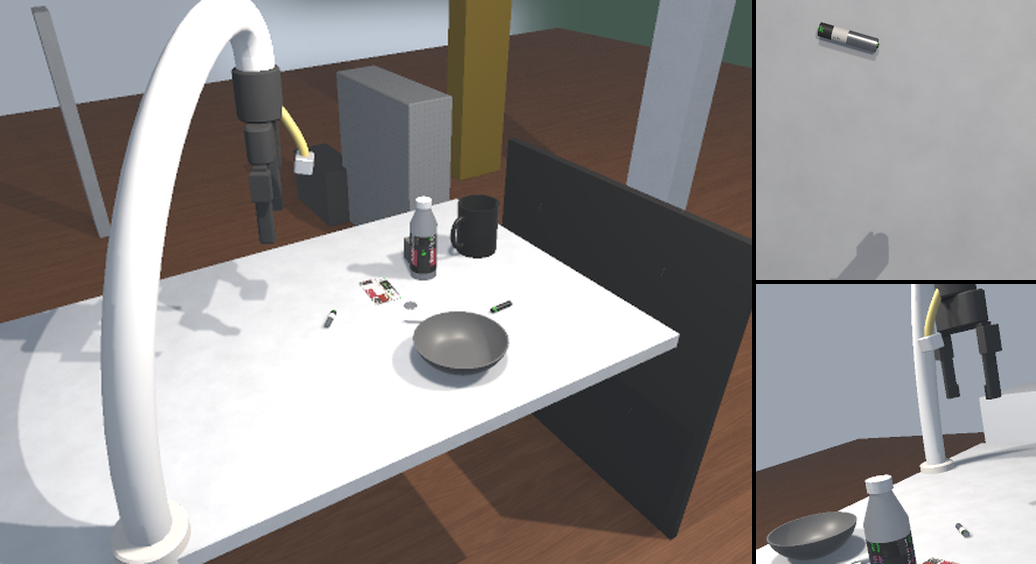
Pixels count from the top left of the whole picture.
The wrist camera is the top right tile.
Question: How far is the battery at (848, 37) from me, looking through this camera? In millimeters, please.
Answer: Close to 277 millimeters.

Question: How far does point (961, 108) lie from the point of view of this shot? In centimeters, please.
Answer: Close to 29.8 centimeters.

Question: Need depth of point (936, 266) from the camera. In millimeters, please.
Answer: 326 millimeters, roughly.

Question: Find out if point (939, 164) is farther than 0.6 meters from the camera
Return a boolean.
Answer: false

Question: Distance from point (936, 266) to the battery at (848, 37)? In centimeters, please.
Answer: 20.2 centimeters

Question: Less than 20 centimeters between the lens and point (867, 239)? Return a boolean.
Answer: false

